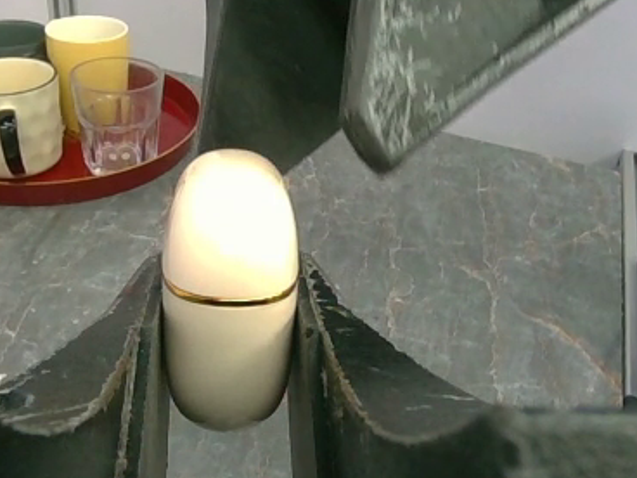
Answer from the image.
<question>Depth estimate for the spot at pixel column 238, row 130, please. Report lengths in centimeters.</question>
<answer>approximately 19.1 centimeters</answer>
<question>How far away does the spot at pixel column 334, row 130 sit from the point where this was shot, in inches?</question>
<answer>approximately 8.3 inches</answer>
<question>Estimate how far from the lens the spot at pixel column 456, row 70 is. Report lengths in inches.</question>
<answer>approximately 5.0 inches</answer>
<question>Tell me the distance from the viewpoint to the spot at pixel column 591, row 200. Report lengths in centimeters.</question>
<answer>approximately 66.3 centimeters</answer>
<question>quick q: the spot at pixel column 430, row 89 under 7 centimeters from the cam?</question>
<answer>nope</answer>
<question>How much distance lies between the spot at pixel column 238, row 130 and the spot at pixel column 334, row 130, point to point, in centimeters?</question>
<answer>approximately 3.4 centimeters</answer>
